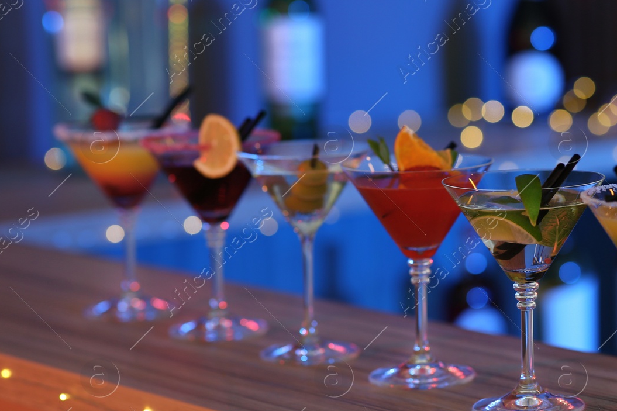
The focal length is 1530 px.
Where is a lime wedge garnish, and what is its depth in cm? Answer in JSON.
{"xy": [505, 228], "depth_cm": 103.2}
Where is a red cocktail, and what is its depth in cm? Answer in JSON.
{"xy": [414, 237], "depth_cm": 115.4}
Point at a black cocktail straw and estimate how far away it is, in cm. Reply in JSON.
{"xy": [545, 200], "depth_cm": 101.0}
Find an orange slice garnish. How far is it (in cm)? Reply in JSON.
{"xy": [217, 147], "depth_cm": 127.9}
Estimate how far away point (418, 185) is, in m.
1.12
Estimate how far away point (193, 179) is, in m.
1.32
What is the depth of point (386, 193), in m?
1.13
